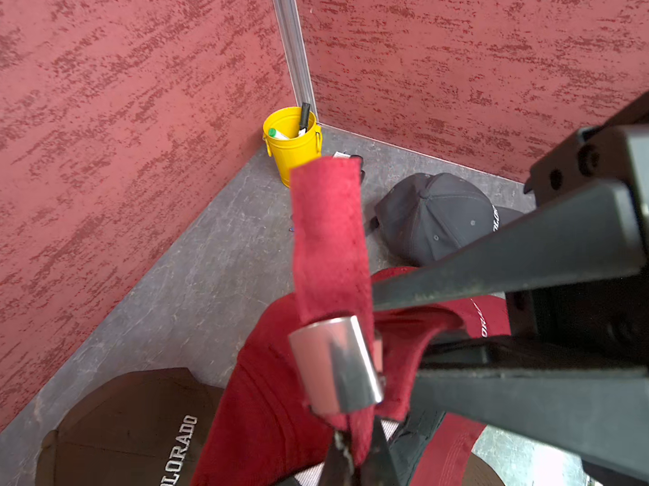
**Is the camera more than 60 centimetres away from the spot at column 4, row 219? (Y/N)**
N

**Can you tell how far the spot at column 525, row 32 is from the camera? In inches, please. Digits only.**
17.4

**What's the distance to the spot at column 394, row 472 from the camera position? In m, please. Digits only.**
0.066

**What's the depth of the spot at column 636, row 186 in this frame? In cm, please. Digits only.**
6.2

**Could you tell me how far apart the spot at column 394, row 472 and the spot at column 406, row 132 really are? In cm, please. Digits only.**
71.8

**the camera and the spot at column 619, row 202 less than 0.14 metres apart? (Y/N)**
Y

